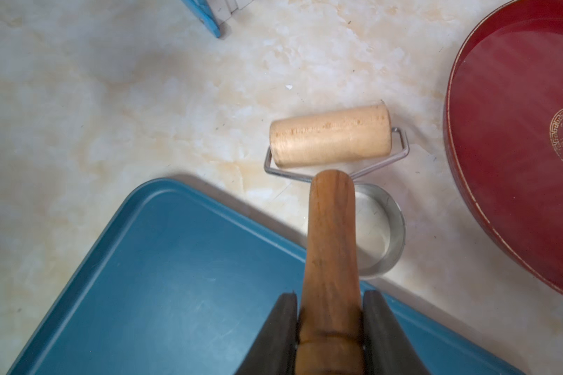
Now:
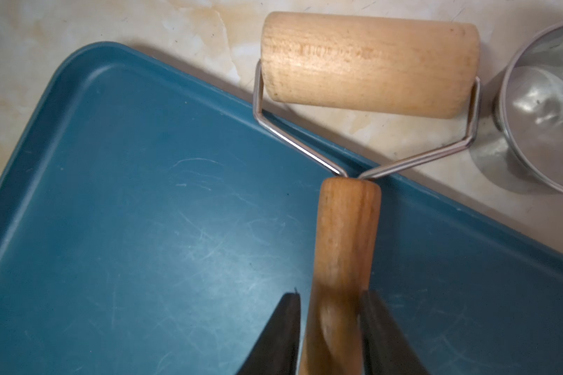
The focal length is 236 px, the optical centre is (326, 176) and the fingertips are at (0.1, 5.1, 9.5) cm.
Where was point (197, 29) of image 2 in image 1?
[221, 176]
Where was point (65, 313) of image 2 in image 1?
out of view
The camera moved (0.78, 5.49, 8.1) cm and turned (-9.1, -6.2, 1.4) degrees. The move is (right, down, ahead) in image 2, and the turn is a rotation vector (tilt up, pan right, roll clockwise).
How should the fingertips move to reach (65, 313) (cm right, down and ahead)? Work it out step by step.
Match in image 1: out of view, so can't triangulate
Depth ≈ 14.0 cm
Right of the camera ≈ -15.6 cm
Down from the camera ≈ 7.6 cm
From the fingertips = (right, down, depth) − fingertips = (-15.6, 7.6, 14.0) − (0.1, 5.1, 9.5) = (-15.7, 2.5, 4.5) cm
If I closed now, would that point be between the fingertips? no
